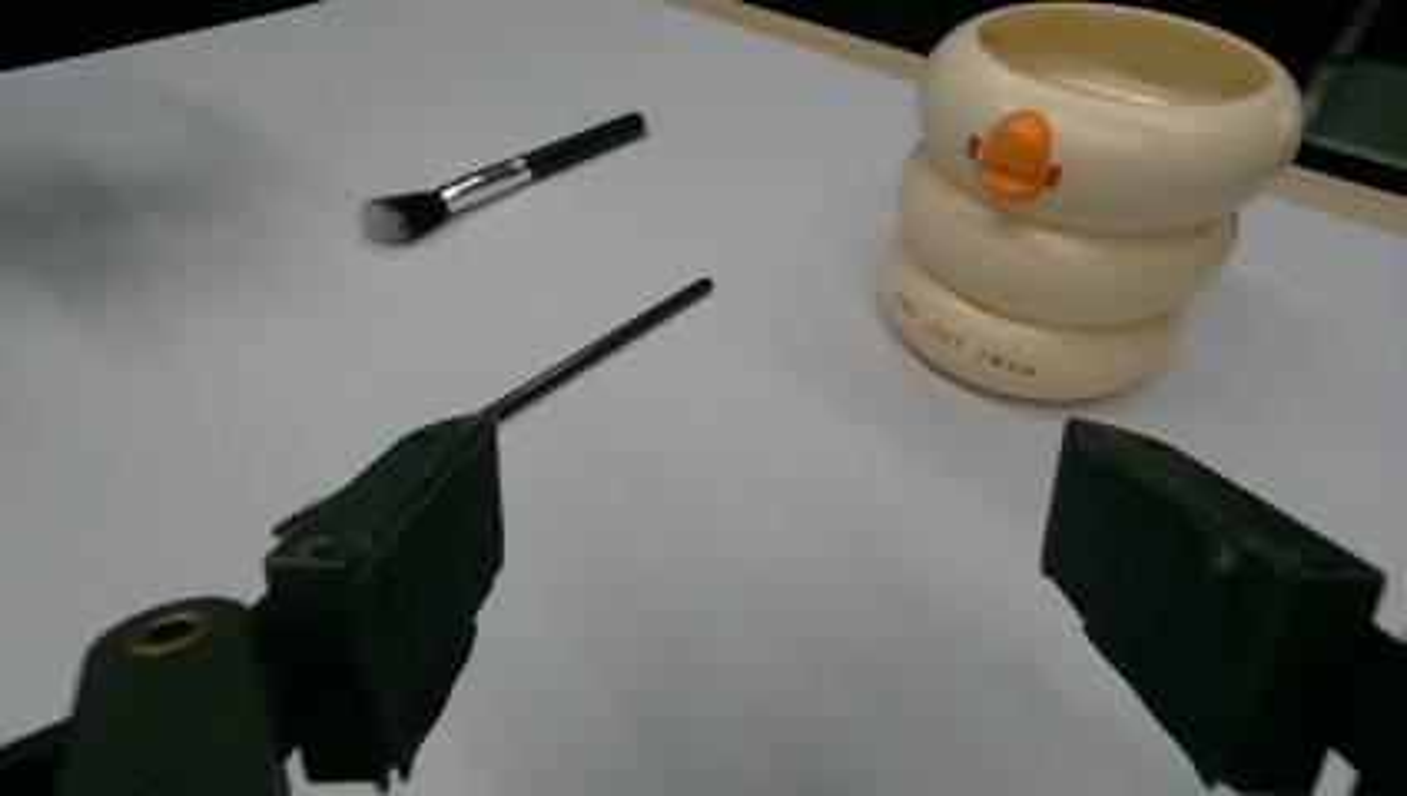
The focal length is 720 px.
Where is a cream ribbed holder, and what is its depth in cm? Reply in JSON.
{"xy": [1110, 124], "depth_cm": 17.4}
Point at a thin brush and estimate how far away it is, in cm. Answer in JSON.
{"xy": [403, 217], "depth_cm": 29.9}
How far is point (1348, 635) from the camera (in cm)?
6.3
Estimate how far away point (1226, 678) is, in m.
0.069
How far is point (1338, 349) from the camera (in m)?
0.259
